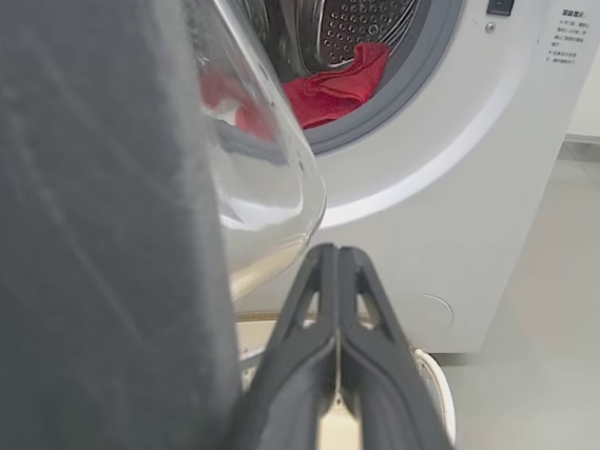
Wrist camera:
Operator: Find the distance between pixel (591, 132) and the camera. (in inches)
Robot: Around 44.7 inches.
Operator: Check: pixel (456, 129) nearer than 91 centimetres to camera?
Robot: Yes.
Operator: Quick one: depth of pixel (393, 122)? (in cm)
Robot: Around 47.5 centimetres.
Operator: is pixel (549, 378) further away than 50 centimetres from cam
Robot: Yes.
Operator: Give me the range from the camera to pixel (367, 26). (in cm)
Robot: Around 75.6 centimetres.
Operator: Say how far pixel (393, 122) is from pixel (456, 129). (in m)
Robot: Around 0.060 metres.
